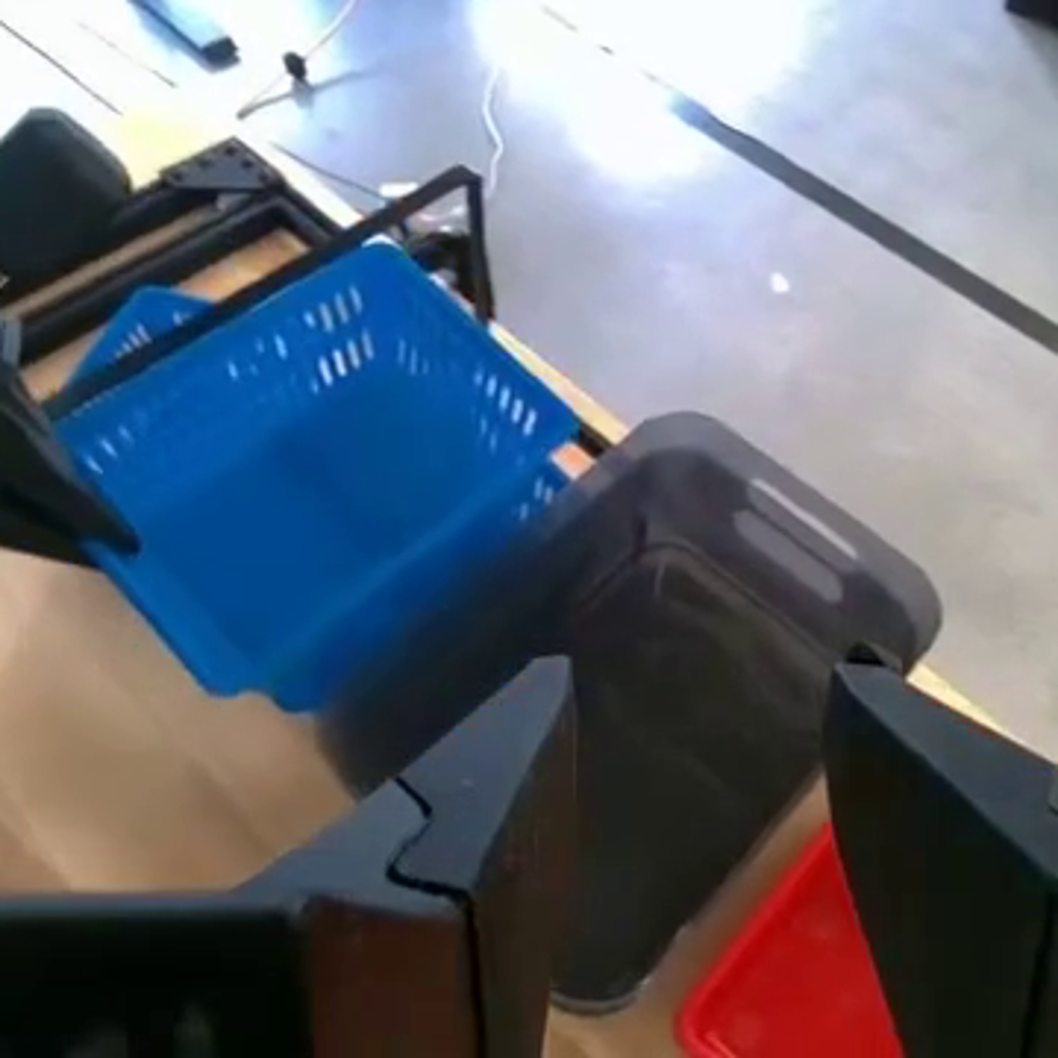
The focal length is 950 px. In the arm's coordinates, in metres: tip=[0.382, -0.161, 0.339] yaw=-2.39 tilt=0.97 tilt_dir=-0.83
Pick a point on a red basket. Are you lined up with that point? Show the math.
Red basket: pixel (789, 997)
Spot straight below the gripper: (625, 1051)
Offset right in the picture ≈ 0.066 m
Offset up in the picture ≈ 0.018 m
Picture right, in the arm's axes = (cos(yaw), sin(yaw)) = (cos(-2.39), sin(-2.39)) = (-0.731, -0.683)
Picture up, in the arm's axes = (-sin(yaw), cos(yaw)) = (0.683, -0.731)
Move = offset right × picture right + offset up × picture up = 0.066 × (-0.731, -0.683) + 0.018 × (0.683, -0.731) = (-0.036, -0.058) m
Goal = tip + move = (0.382, -0.161) + (-0.036, -0.058) = (0.346, -0.219) m
Length of the move = √((-0.036)² + (-0.058)²) = 0.068 m
Lined up (within 0.02 m)? 0.068 ≥ 0.02, so no
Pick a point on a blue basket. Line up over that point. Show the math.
Blue basket: pixel (318, 456)
Spot straight below the gripper: (625, 1051)
Offset right in the picture ≈ -0.140 m
Offset up in the picture ≈ 0.222 m
Picture right, in the arm's axes = (cos(yaw), sin(yaw)) = (cos(-2.39), sin(-2.39)) = (-0.731, -0.683)
Picture up, in the arm's axes = (-sin(yaw), cos(yaw)) = (0.683, -0.731)
Move = offset right × picture right + offset up × picture up = -0.140 × (-0.731, -0.683) + 0.222 × (0.683, -0.731) = (0.254, -0.067) m
Goal = tip + move = (0.382, -0.161) + (0.254, -0.067) = (0.636, -0.228) m
Length of the move = √(0.254² + (-0.067)²) = 0.263 m
Lined up to begin with (within 0.02 m)? 0.263 ≥ 0.02, so no
